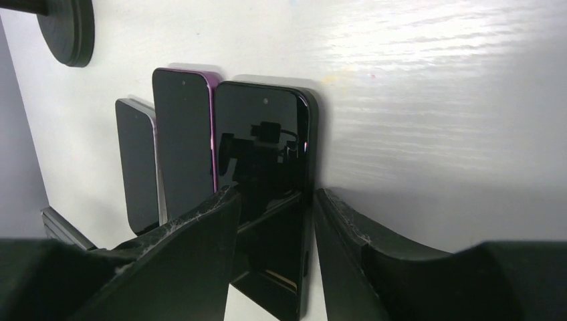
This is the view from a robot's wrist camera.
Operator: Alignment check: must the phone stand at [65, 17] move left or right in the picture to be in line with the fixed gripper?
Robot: right
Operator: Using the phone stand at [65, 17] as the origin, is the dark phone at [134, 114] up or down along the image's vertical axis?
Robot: down
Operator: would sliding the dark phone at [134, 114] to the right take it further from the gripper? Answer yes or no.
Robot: no
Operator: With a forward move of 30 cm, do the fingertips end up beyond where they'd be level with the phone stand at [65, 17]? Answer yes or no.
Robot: yes
